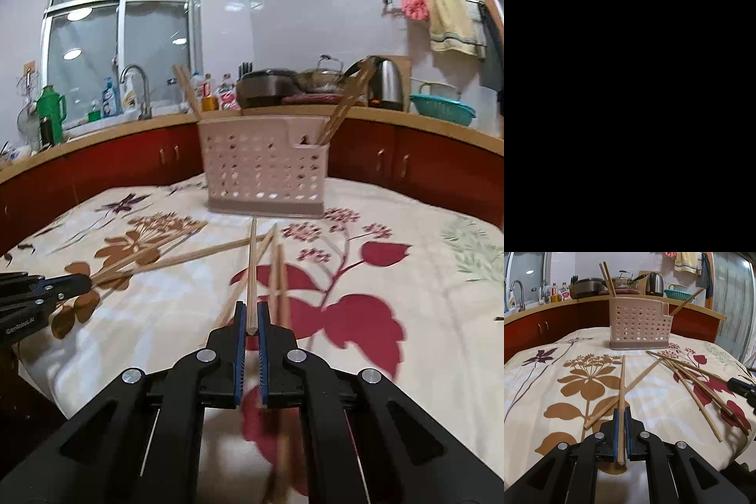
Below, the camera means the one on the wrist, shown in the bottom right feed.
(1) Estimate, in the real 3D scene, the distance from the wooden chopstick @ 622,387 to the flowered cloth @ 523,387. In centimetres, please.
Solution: roughly 21 centimetres
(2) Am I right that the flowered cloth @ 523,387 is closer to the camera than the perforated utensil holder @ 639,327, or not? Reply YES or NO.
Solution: YES
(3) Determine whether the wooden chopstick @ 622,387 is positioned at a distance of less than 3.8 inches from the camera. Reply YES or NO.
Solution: NO
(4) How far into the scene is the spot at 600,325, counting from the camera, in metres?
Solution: About 0.88 metres from the camera.
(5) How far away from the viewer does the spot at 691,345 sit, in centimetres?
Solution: Depth: 42 centimetres.
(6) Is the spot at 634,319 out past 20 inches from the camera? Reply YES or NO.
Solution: NO
